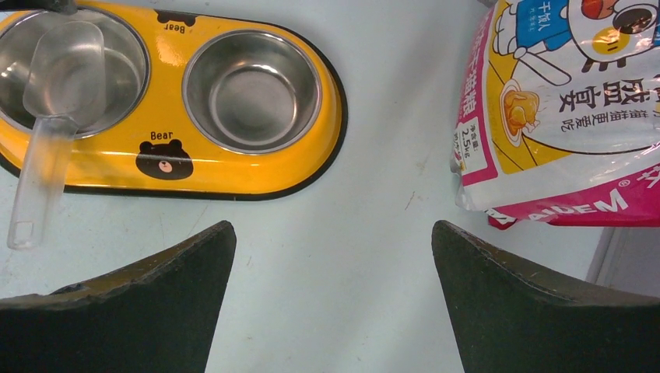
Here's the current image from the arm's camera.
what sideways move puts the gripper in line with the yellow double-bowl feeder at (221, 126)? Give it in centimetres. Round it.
12 centimetres left.
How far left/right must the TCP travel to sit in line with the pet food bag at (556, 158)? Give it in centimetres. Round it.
19 centimetres right.
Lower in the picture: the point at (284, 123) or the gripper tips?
The gripper tips.
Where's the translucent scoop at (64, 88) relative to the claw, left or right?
Left.
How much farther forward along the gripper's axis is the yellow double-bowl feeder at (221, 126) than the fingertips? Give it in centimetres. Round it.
20 centimetres.
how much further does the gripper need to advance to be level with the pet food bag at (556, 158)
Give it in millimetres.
112 millimetres.
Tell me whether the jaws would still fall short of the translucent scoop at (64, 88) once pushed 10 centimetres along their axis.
Yes.
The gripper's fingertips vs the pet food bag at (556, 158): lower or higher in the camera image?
Lower.
